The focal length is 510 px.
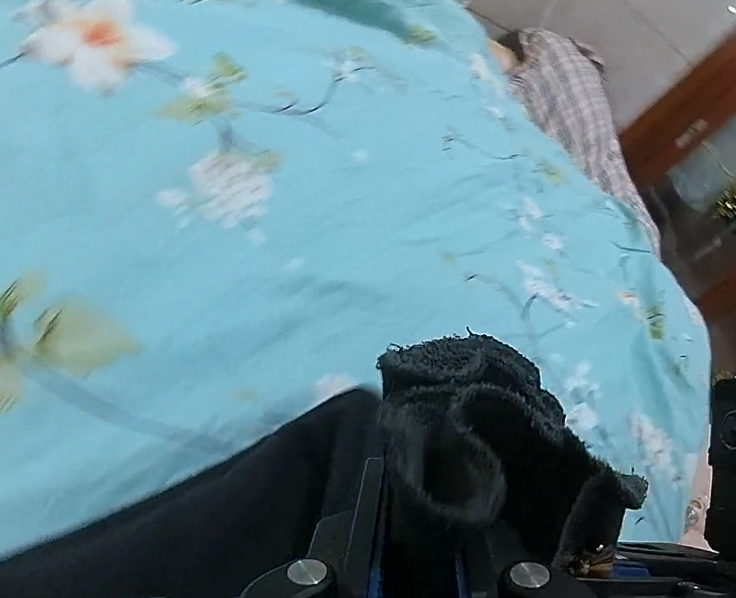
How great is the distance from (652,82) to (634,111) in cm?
15.2

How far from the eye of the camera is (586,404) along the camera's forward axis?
32.4cm

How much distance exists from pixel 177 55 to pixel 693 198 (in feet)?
8.106

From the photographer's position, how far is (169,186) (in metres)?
0.247

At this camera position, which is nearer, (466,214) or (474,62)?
(466,214)

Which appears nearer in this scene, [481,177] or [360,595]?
[360,595]

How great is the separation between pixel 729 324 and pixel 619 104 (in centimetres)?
117.9

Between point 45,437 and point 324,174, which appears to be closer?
point 45,437

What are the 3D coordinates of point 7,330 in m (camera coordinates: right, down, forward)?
(-0.137, 0.008, 0.156)

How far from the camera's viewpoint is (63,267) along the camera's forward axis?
0.185 meters

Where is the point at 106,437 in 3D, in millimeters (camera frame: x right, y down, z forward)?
(-95, 47, 159)

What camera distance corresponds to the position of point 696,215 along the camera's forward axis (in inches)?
81.18

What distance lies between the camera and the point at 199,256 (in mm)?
233

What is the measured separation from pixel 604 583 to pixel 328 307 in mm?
187

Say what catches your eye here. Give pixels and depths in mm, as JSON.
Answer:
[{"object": "pants", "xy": [101, 574], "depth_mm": 120}]

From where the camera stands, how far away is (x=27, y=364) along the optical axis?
15.5cm

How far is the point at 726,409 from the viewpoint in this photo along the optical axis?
179 millimetres

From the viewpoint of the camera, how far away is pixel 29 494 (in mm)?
131
